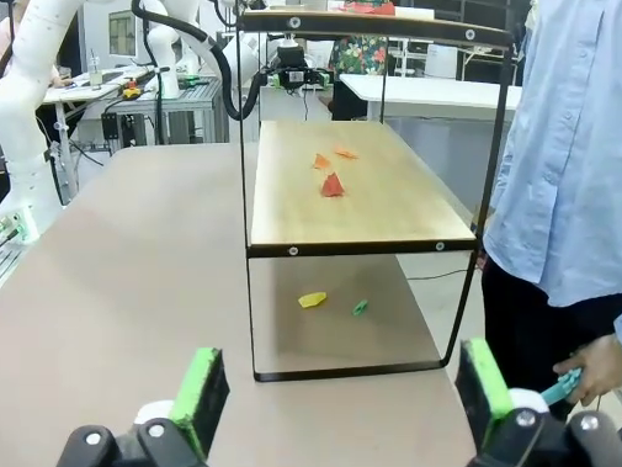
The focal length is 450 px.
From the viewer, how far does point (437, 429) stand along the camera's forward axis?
15.09 inches

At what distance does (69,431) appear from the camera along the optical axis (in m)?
0.360

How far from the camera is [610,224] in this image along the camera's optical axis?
19.08 inches

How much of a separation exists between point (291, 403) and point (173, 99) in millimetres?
2202

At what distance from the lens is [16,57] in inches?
28.95

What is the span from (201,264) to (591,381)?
0.575m

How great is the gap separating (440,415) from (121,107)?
7.553 feet

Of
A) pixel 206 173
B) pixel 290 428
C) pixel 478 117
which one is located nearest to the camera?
pixel 290 428

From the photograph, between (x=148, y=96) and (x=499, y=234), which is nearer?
(x=499, y=234)

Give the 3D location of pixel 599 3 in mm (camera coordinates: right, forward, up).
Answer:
(373, 434, 294)

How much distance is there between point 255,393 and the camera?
16.75 inches

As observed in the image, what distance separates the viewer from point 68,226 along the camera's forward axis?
28.64 inches

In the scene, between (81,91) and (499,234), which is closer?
(499,234)

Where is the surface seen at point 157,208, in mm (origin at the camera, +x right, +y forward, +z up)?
(-284, 788, 44)

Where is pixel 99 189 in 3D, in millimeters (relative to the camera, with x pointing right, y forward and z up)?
(-449, 869, 91)

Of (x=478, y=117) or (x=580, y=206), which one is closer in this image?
(x=580, y=206)

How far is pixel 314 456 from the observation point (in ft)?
1.182

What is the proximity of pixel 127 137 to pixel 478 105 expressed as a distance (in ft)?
6.497

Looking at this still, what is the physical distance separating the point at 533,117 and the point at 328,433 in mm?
510

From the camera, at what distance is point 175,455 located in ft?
0.290

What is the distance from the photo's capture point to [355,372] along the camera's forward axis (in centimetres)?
44.7

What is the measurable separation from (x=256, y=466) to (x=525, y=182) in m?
0.531

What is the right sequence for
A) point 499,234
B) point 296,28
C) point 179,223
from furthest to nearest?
point 179,223, point 499,234, point 296,28
